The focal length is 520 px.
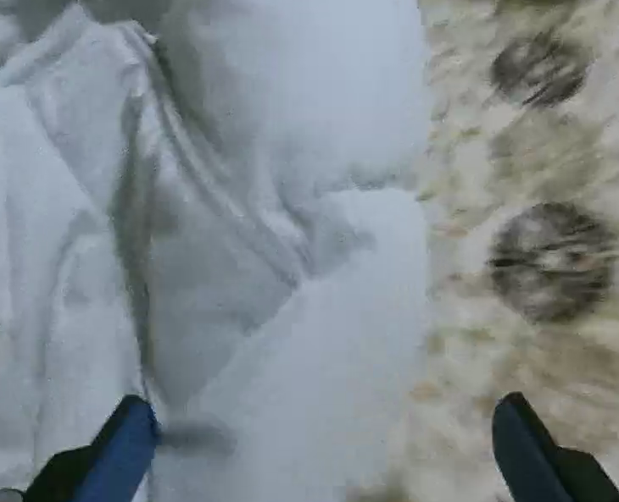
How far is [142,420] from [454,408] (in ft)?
0.286

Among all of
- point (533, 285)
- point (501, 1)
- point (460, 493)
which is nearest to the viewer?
point (460, 493)

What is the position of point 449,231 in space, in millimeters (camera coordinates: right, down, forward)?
(49, -7, 175)

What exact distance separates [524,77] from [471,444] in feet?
0.506

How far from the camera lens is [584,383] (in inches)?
5.18

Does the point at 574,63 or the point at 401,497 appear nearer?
the point at 401,497

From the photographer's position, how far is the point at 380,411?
149mm

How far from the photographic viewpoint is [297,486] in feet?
0.459

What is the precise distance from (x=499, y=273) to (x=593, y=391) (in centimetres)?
5.0

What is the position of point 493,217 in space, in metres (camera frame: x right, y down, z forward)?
(0.064, -0.012, 0.172)

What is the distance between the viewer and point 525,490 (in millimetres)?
90

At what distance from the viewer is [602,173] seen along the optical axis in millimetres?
165

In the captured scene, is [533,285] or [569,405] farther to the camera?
[533,285]

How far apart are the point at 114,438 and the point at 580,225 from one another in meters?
0.153

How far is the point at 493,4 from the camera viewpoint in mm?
237

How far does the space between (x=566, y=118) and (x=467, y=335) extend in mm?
100

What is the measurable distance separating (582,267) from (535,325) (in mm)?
26

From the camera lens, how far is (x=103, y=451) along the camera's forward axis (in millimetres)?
92

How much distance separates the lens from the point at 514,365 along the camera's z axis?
14.3 cm

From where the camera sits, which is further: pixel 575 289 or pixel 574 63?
pixel 574 63

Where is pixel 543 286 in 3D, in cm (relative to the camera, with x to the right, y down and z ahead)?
(7.4, 1.1, 15.2)

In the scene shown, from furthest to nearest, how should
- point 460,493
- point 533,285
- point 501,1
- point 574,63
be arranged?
point 501,1 → point 574,63 → point 533,285 → point 460,493

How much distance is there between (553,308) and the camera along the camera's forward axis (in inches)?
5.79
